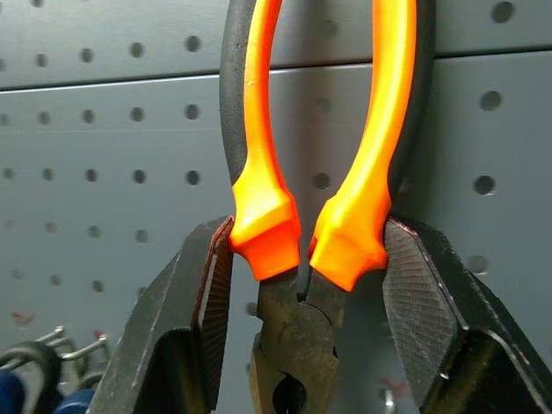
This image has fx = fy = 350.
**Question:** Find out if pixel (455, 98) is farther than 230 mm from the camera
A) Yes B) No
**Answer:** B

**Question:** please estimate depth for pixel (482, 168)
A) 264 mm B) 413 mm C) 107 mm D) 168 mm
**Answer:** C

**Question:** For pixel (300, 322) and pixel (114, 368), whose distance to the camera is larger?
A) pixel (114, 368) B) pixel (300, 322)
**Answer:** B

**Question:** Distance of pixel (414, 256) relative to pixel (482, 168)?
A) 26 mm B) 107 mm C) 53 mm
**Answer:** C

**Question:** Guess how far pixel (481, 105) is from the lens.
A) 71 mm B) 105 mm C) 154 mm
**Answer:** B

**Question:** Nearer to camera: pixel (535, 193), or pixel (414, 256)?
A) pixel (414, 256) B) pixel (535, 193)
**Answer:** A

